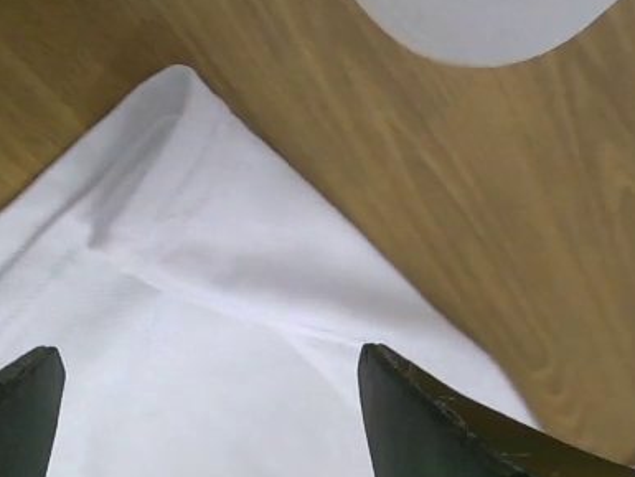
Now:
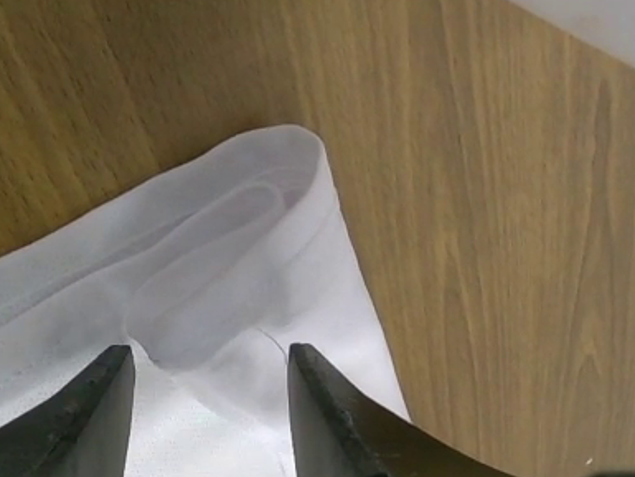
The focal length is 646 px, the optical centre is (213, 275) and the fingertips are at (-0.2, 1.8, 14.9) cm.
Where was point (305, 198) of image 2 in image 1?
[184, 118]
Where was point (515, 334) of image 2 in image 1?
[511, 185]
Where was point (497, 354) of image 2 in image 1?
[496, 208]
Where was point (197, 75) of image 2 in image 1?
[89, 52]
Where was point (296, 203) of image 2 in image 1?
[178, 123]
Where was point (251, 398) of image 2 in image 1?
[210, 281]
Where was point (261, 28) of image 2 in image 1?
[128, 2]
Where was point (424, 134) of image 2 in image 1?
[318, 34]
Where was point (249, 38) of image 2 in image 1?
[121, 12]
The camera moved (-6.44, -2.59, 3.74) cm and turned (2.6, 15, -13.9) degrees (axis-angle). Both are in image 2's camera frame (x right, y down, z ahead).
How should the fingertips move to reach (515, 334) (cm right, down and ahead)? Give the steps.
In image 1: (511, 185)
Lens distortion: small
With the camera's turn undone = (511, 185) rotated by (-2.6, -15, 13.9) degrees = (333, 269)
Disparity in x = 333 - 515 = -182 px
Pixels from centre = 333 - 213 = 120 px
Depth = (focal length * move right - pixels from centre * move ahead) / disparity = (646 * (-6.44) - 120 * 3.74) / (-182) = (-4160.24 - 448.8) / (-182) = -4609.04 / (-182) = 25.3 cm
Right of the camera ~ 12.0 cm
Down from the camera ~ 2.4 cm
From the fingertips = (right, down, depth) - fingertips = (12.0, 2.4, 25.3) - (-0.2, 1.8, 14.9) = (12.2, 0.6, 10.4) cm
If I closed now, would that point be between the fingertips? no
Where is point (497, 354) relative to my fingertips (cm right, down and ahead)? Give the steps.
In image 1: (496, 208)
Lens distortion: small
With the camera's turn undone = (496, 208) rotated by (-2.6, -15, 13.9) degrees = (316, 286)
Disparity in x = 316 - 497 = -181 px
Pixels from centre = 316 - 213 = 103 px
Depth = (focal length * move right - pixels from centre * move ahead) / disparity = (646 * (-6.44) - 103 * 3.74) / (-181) = (-4160.24 - 385.22) / (-181) = -4545.46 / (-181) = 25.1 cm
Right of the camera = (x - centre x) * depth / focal length = (497 - 213) * 25.1 / 646 = 11.0 cm
Down from the camera = (y - centre y) * depth / focal length = (354 - 275) * 25.1 / 646 = 3.1 cm
From the fingertips = (right, down, depth) - fingertips = (11.0, 3.1, 25.1) - (-0.2, 1.8, 14.9) = (11.2, 1.3, 10.2) cm
If I closed now, would that point be between the fingertips? no
